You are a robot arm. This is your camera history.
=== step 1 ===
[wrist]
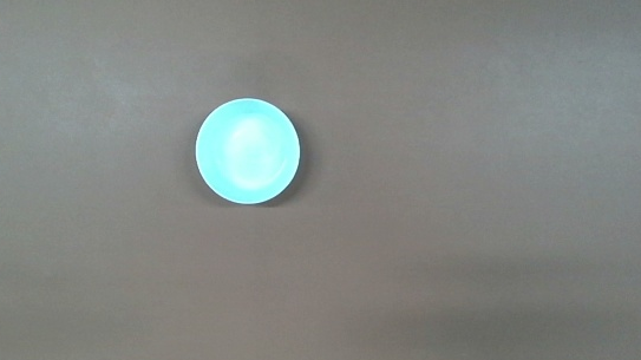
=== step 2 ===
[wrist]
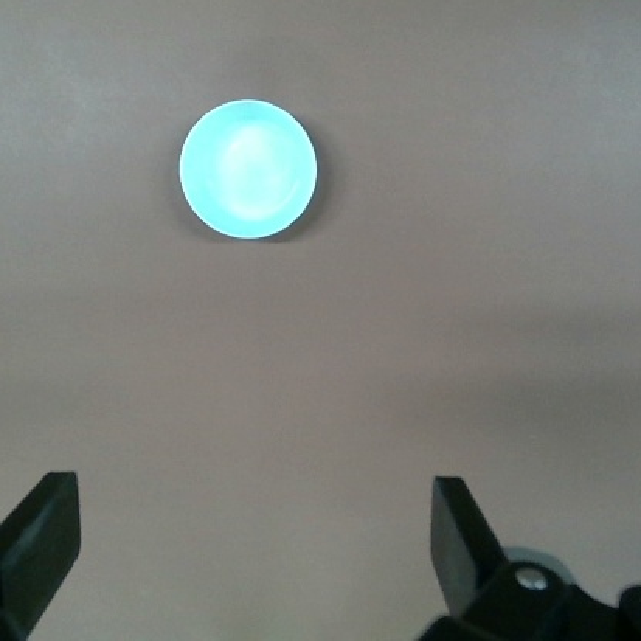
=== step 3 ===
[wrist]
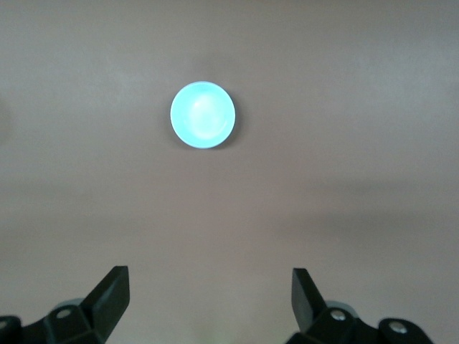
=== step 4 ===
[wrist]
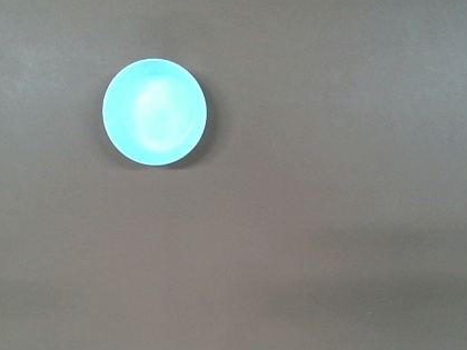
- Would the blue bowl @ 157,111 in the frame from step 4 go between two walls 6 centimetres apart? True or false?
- False
